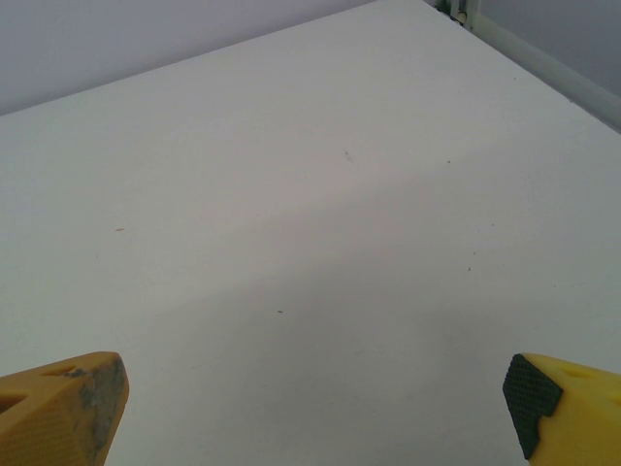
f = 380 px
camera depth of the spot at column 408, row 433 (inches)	5.6
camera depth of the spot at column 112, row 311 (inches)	8.1
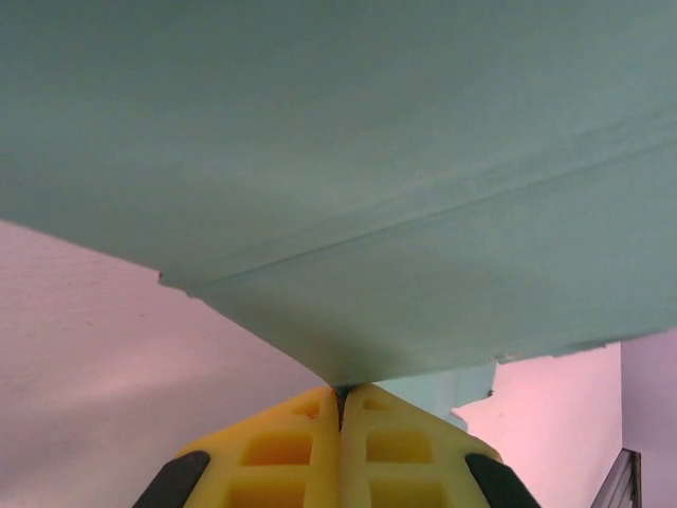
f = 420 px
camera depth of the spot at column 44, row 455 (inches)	3.6
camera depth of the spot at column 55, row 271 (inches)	3.7
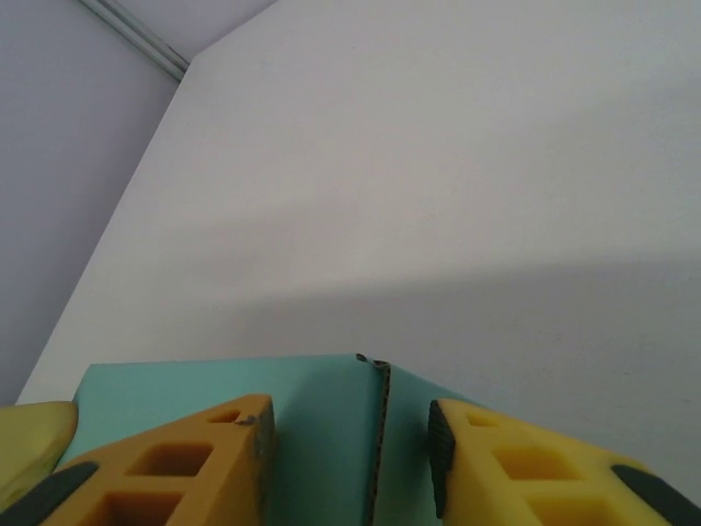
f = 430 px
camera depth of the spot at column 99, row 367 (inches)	6.8
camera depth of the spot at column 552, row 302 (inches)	6.8
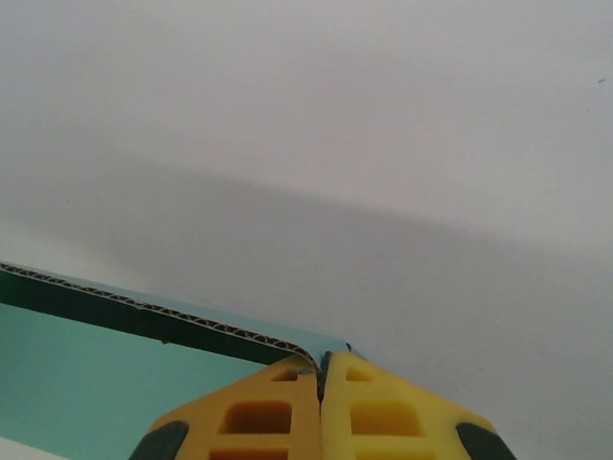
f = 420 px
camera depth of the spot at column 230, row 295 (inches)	9.7
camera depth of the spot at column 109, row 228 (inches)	11.3
